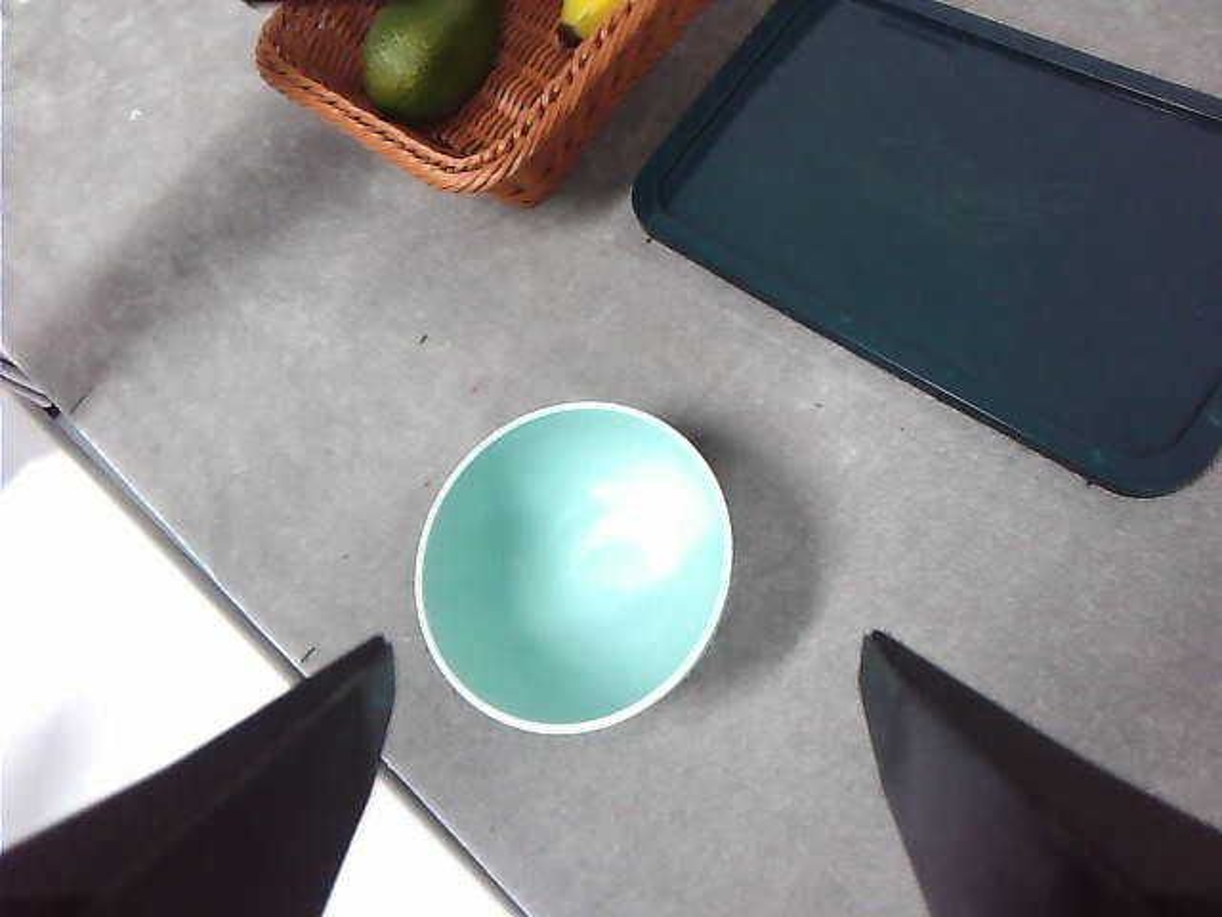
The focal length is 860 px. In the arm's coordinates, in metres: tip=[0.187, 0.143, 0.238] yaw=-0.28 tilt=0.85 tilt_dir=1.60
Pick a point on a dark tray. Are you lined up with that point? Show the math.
Dark tray: pixel (955, 213)
Going straight down, the gripper lands at: (817, 776)
Gap right in the picture ≈ 0.079 m
Gap up in the picture ≈ 0.225 m
Picture right, in the arm's axes = (cos(yaw), sin(yaw)) = (cos(-0.28), sin(-0.28)) = (0.961, -0.276)
Picture up, in the arm's axes = (-sin(yaw), cos(yaw)) = (0.276, 0.961)
Move = gap right · picture right + gap up · picture up = 0.079 · (0.961, -0.276) + 0.225 · (0.276, 0.961) = (0.138, 0.194) m
Target = tip + move = (0.187, 0.143) + (0.138, 0.194) = (0.325, 0.337) m
Distance to move = √(0.138² + 0.194²) = 0.238 m
Lined up (within 0.02 m)? 0.238 ≥ 0.02, so no
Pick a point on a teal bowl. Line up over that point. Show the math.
Teal bowl: pixel (575, 566)
Going straight down, the gripper lands at: (817, 776)
Gap right in the picture ≈ -0.092 m
Gap up in the picture ≈ 0.084 m
Picture right, in the arm's axes = (cos(yaw), sin(yaw)) = (cos(-0.28), sin(-0.28)) = (0.961, -0.276)
Picture up, in the arm's axes = (-sin(yaw), cos(yaw)) = (0.276, 0.961)
Move = gap right · picture right + gap up · picture up = -0.092 · (0.961, -0.276) + 0.084 · (0.276, 0.961) = (-0.065, 0.106) m
Target = tip + move = (0.187, 0.143) + (-0.065, 0.106) = (0.122, 0.249) m
Distance to move = √((-0.065)² + 0.106²) = 0.124 m
Already lined up (within 0.02 m)? 0.124 ≥ 0.02, so no
